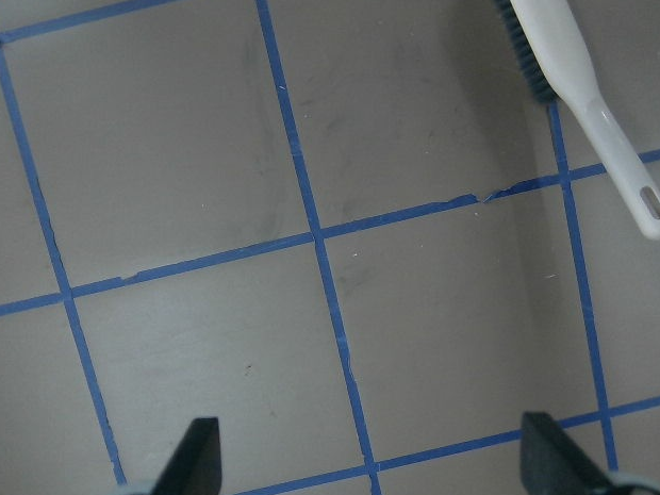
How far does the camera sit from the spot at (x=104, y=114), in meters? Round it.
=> About 0.45 meters.
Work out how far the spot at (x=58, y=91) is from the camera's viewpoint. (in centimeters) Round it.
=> About 45 centimeters.
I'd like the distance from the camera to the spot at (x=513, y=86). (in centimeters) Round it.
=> About 45 centimeters.
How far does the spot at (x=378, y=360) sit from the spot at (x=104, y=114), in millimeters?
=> About 346 millimeters.
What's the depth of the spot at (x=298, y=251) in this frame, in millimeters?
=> About 469 millimeters.
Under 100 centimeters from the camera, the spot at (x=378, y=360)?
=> Yes.
